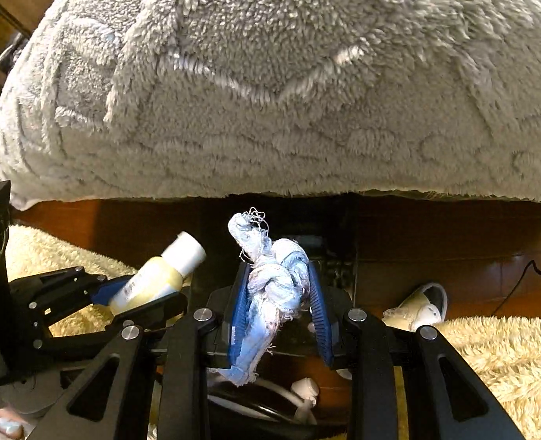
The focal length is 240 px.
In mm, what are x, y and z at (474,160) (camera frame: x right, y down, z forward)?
(94, -26, 80)

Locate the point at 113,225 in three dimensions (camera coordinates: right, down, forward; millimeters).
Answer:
(-486, 21, 634)

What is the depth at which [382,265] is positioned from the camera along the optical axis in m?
0.38

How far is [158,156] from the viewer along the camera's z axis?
0.393 ft

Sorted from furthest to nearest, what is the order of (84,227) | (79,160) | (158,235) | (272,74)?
(84,227) → (158,235) → (79,160) → (272,74)

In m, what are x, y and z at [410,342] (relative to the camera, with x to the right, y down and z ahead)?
(0.046, 0.042, 0.064)

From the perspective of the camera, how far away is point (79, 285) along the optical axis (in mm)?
127

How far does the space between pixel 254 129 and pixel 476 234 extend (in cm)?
47.6

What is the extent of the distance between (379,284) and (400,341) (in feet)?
1.15

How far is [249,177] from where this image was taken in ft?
0.42

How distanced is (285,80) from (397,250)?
396mm

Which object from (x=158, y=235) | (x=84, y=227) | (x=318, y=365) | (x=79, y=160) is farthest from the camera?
(x=84, y=227)

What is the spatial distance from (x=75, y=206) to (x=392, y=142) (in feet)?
3.50

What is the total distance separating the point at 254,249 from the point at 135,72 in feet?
0.32

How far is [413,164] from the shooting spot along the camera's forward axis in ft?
0.31

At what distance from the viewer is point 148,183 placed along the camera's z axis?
15.7 centimetres

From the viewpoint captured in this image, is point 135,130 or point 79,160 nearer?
point 135,130

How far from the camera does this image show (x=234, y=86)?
6.9 centimetres

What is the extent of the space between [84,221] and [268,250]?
35.17 inches

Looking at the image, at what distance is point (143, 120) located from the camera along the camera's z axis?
0.09 m

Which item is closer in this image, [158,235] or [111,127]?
[111,127]

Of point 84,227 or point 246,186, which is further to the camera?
point 84,227

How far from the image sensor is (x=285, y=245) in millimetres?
118
